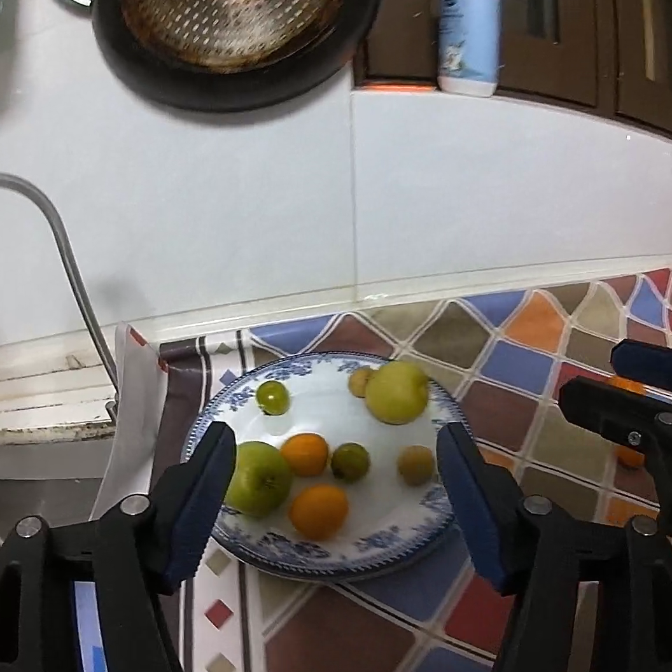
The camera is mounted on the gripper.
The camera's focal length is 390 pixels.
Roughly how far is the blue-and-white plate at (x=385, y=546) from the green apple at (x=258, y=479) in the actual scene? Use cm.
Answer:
About 9 cm, straight-line.
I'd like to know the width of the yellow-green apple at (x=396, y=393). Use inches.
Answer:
Somewhere near 2 in.
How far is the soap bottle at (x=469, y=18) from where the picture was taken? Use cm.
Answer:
The depth is 27 cm.
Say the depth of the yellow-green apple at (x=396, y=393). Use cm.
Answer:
Looks like 29 cm.
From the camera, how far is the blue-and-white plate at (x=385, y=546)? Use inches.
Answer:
It's 8 in away.
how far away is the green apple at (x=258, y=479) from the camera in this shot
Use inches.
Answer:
Depth: 9 in.
